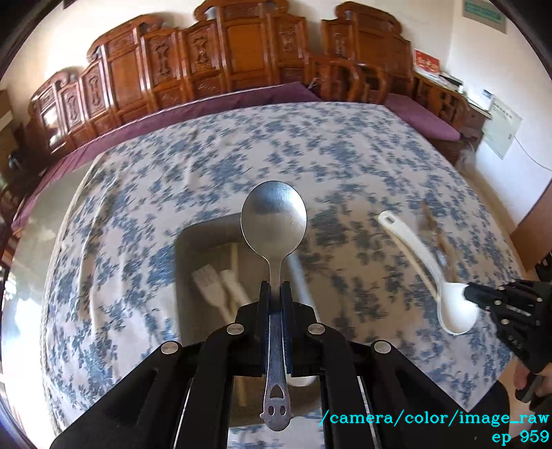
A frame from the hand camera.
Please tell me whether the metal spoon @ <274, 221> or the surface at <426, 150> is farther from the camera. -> the surface at <426, 150>
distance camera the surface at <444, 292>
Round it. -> approximately 0.17 m
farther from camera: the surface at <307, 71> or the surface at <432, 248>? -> the surface at <307, 71>
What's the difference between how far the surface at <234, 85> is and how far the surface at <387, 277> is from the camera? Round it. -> approximately 0.71 m
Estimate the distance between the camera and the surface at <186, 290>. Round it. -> approximately 0.21 m
